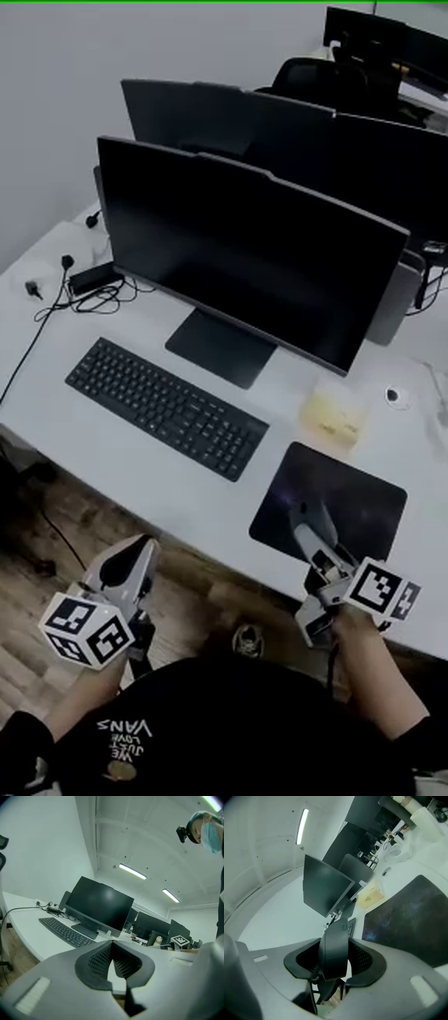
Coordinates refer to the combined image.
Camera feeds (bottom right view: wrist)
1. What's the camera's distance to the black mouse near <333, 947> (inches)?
3in
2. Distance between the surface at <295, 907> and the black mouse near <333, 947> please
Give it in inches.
78in
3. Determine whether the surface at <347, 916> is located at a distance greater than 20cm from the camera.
yes
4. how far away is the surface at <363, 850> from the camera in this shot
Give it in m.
0.48m
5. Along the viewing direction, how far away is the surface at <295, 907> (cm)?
168cm
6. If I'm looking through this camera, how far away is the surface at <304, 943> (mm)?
79mm
